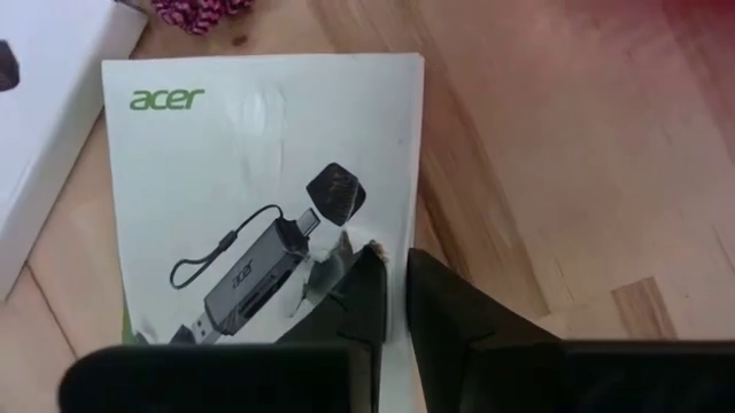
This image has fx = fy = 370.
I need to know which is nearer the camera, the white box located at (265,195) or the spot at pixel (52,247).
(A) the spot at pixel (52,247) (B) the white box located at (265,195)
B

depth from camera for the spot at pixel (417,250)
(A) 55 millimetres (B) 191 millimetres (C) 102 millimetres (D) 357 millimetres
C

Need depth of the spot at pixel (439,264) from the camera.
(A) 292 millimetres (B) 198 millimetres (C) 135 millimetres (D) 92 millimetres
D

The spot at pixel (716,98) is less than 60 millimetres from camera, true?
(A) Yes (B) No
B

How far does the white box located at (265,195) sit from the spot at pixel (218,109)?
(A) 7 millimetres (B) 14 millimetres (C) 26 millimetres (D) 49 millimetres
C

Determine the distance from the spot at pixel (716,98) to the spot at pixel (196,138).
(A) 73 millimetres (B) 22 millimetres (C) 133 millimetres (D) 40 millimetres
C

